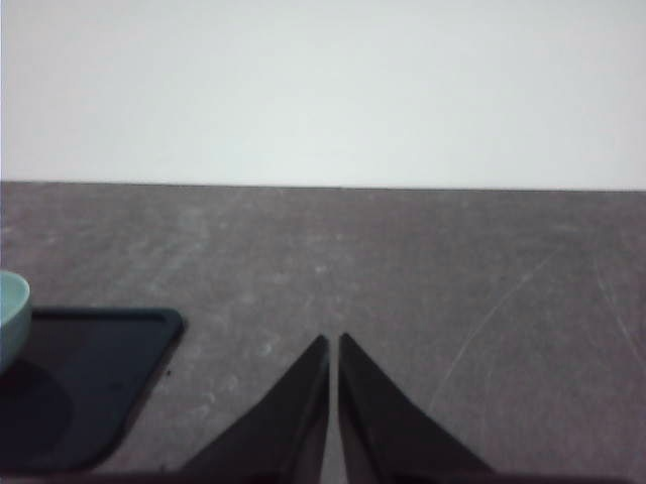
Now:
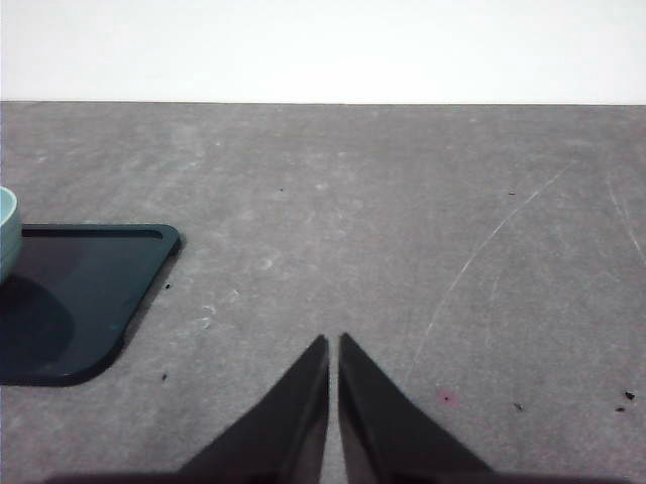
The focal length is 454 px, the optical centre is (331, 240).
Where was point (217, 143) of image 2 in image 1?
[222, 225]
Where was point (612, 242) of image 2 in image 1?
[601, 329]
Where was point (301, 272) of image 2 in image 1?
hidden
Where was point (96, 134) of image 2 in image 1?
[106, 216]
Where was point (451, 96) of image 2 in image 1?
[443, 181]
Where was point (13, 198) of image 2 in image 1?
[26, 285]
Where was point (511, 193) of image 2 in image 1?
[502, 277]
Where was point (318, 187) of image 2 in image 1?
[317, 269]
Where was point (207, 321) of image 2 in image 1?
[206, 409]
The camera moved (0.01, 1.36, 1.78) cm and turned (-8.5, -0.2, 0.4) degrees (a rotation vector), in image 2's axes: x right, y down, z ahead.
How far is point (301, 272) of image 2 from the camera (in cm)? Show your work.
In image 1: hidden, so can't triangulate
Depth ≈ 33.6 cm
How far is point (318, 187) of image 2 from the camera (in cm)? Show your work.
In image 1: (317, 269)
Lens distortion: small
Corrected for the turn = (317, 269) rotated by (8.5, 0.2, -0.4) degrees = (319, 202)
Parallax in y = 202 − 187 = 15 px
Pixels from centre = 202 − 240 = -38 px
Depth = (focal length × move down − pixels from centre × move ahead) / parallax = (454 × 1.36 − (-38) × 1.78) / 15 = (617.44 − (-67.64)) / 15 = 685.08 / 15 = 45.7 cm
